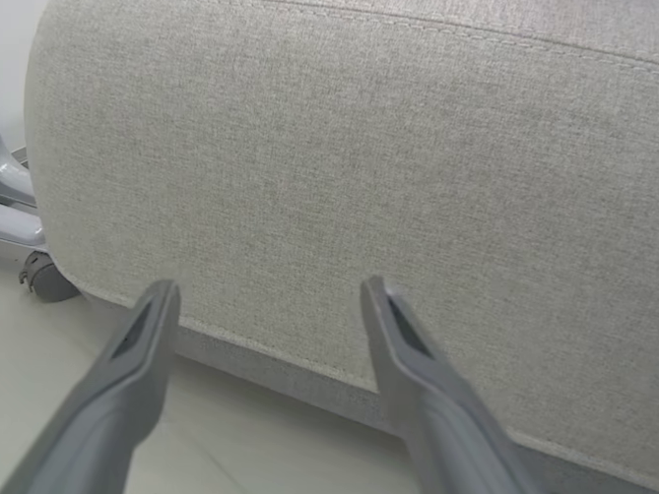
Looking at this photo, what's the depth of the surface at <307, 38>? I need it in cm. 23.9
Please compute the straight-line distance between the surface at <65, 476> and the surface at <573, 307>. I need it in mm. 243
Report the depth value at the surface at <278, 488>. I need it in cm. 38.4
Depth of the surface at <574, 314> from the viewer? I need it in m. 0.249
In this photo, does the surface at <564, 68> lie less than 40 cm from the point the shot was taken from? yes
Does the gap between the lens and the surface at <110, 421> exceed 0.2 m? no
